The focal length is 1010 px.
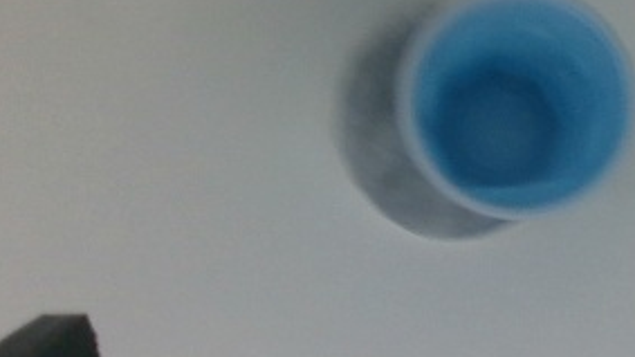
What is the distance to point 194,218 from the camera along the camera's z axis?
371 mm

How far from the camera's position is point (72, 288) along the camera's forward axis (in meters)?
0.372

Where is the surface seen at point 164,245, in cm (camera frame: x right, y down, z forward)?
(-5.3, 2.3, 37.1)

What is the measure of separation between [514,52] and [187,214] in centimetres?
12.9

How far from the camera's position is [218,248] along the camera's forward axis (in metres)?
0.370

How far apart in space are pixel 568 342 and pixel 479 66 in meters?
0.104

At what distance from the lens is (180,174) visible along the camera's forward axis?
0.372 metres

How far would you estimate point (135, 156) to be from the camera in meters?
0.373

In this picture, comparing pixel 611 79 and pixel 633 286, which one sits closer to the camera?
pixel 611 79

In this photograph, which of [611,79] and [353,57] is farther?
[353,57]

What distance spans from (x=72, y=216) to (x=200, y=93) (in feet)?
0.201

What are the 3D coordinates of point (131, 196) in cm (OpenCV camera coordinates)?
(-6.5, 0.6, 37.2)

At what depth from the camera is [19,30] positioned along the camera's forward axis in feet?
1.252

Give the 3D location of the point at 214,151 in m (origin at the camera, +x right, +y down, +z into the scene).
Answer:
(-0.036, -0.010, 0.372)

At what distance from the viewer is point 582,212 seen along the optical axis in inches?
14.19

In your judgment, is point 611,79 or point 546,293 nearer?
point 611,79

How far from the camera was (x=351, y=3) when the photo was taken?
0.374 metres

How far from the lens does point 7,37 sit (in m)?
0.382

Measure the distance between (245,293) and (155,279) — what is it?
0.103ft

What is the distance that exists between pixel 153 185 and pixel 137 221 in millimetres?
14

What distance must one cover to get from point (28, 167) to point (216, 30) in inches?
3.18
